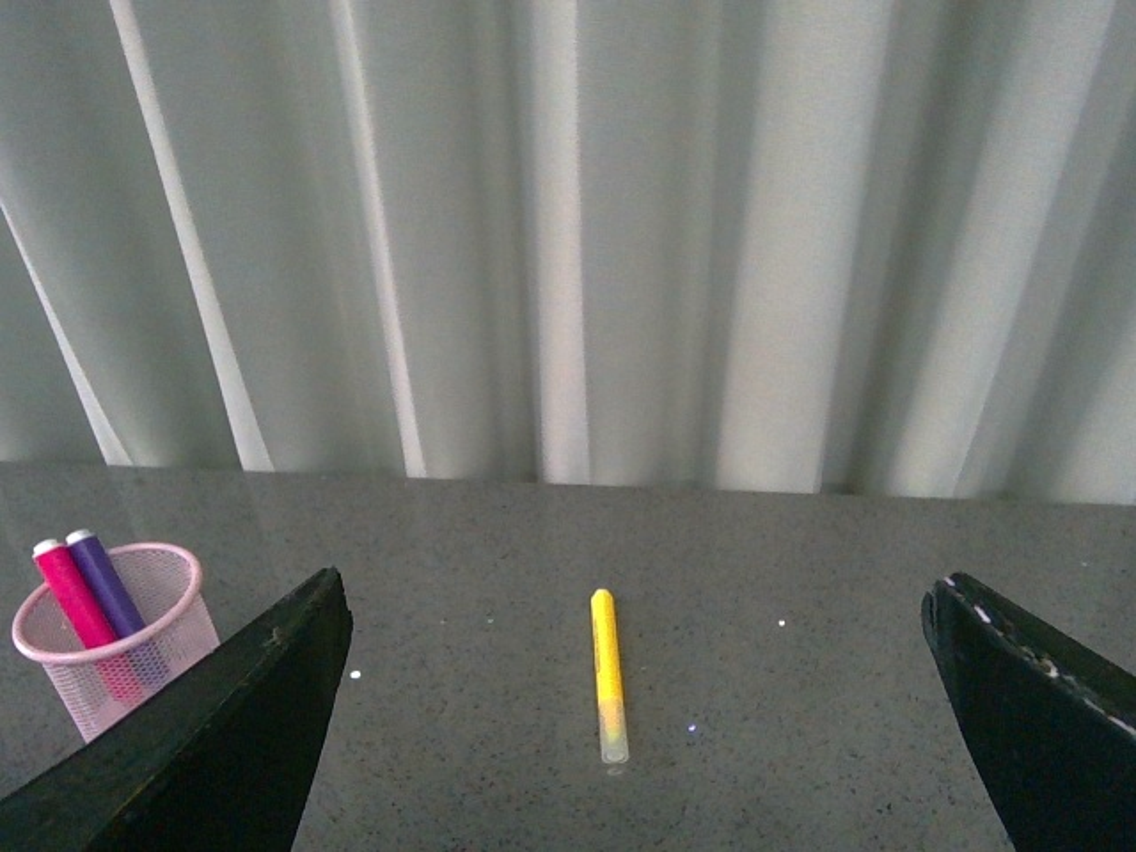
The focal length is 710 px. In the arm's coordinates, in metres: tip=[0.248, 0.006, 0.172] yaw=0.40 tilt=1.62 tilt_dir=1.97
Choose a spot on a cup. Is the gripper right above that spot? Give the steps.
Cup: at (98, 666)
Going straight down, the gripper lands: below the image
Offset right in the image ~ -0.250 m
Offset up in the image ~ 0.179 m
Image right, in the arm's axes = (cos(yaw), sin(yaw)) = (cos(0.40), sin(0.40)) = (0.921, 0.389)
Image up, in the arm's axes = (-sin(yaw), cos(yaw)) = (-0.389, 0.921)
Move = offset right * image right + offset up * image up = -0.250 * (0.921, 0.389) + 0.179 * (-0.389, 0.921) = (-0.300, 0.068) m
Goal = tip + move = (0.248, 0.006) + (-0.300, 0.068) = (-0.052, 0.074) m
Length of the move = sqrt((-0.300)**2 + 0.068**2) = 0.308 m
Lined up (within 0.02 m)? 0.308 >= 0.02, so no
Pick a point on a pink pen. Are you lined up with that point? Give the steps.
Pink pen: at (77, 595)
Going straight down, the gripper lands: below the image
Offset right in the image ~ -0.282 m
Offset up in the image ~ 0.220 m
Image right, in the arm's axes = (cos(yaw), sin(yaw)) = (cos(0.40), sin(0.40)) = (0.921, 0.389)
Image up, in the arm's axes = (-sin(yaw), cos(yaw)) = (-0.389, 0.921)
Move = offset right * image right + offset up * image up = -0.282 * (0.921, 0.389) + 0.220 * (-0.389, 0.921) = (-0.345, 0.093) m
Goal = tip + move = (0.248, 0.006) + (-0.345, 0.093) = (-0.097, 0.099) m
Length of the move = sqrt((-0.345)**2 + 0.093**2) = 0.357 m
Lined up (within 0.02 m)? 0.357 >= 0.02, so no
